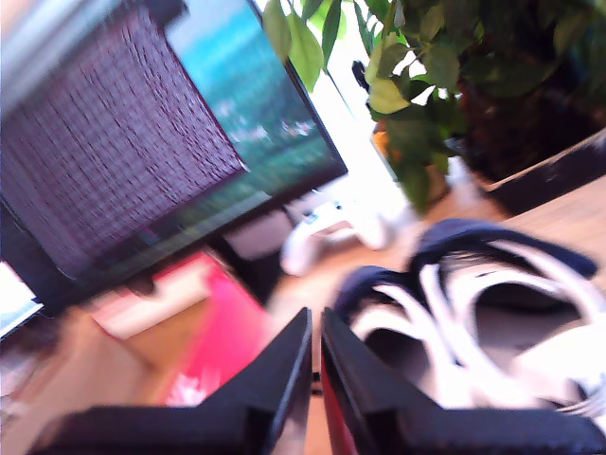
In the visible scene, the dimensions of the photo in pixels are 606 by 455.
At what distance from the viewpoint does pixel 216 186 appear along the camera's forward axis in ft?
1.674

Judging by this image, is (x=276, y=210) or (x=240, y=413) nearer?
(x=240, y=413)

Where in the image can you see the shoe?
(473, 302)

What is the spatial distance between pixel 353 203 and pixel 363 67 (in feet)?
0.544

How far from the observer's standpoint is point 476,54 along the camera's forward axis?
1.321ft

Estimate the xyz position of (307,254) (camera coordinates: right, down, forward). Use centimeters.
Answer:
(-0.2, 3.7, 59.4)

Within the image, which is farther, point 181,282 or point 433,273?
point 181,282

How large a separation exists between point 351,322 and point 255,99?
26.8 cm

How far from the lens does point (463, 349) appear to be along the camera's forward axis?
0.231 m

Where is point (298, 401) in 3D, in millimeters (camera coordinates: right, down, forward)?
(-2, 40, 100)

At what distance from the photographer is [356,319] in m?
0.296

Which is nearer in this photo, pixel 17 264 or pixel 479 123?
pixel 479 123

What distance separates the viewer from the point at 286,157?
18.72 inches

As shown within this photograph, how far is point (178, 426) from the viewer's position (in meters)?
0.054

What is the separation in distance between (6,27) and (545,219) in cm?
61.0

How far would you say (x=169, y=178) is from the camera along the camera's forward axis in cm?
51.9

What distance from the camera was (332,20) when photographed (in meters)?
0.481

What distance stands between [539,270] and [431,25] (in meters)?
0.227
